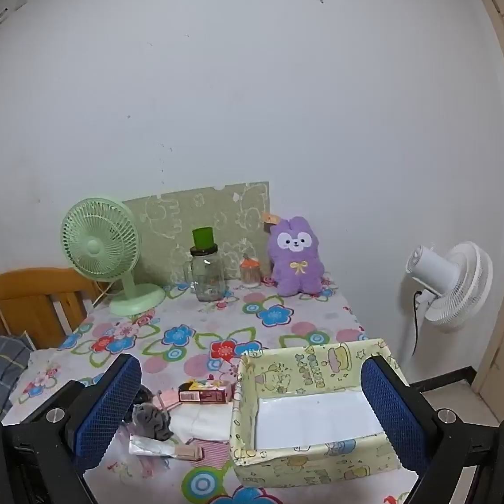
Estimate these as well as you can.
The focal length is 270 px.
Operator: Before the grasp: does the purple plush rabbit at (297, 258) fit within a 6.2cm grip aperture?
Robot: No
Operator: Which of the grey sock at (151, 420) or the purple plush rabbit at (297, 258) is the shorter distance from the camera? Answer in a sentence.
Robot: Comparing the grey sock at (151, 420) and the purple plush rabbit at (297, 258), the smaller distance from the camera belongs to the grey sock.
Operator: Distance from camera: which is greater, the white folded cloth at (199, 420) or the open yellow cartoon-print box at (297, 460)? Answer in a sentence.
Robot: In terms of distance to the camera, between the white folded cloth at (199, 420) and the open yellow cartoon-print box at (297, 460) the larger belongs to the white folded cloth.
